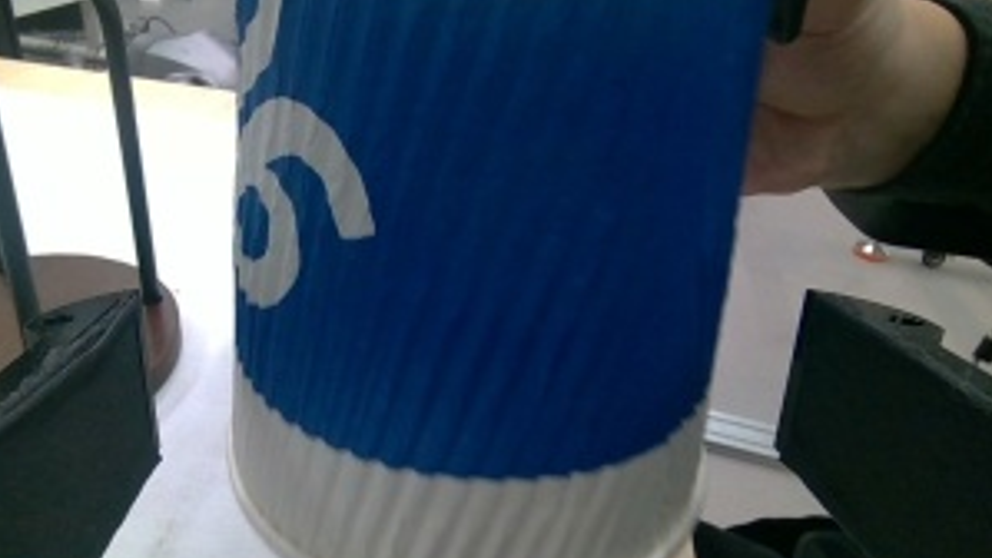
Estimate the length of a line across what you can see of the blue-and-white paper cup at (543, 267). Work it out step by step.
Actual span: about 6.1 cm
Edges: (237, 263), (728, 270)
Apparent span = sqrt((728 - 237)^2 + (270 - 263)^2) = 491 px
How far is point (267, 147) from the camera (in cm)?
8.2
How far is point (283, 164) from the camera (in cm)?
7.9
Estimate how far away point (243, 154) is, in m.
0.09
